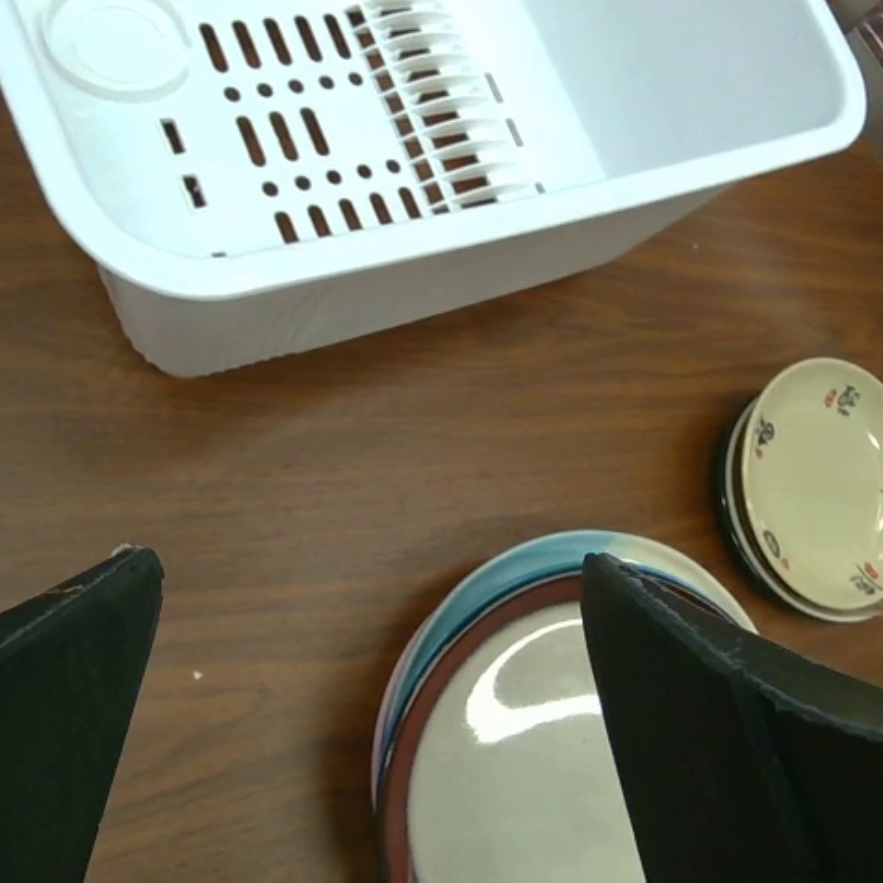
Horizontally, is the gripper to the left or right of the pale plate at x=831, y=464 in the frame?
left
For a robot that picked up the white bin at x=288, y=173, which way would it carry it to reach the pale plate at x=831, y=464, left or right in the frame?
right
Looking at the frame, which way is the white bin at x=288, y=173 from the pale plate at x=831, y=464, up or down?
up
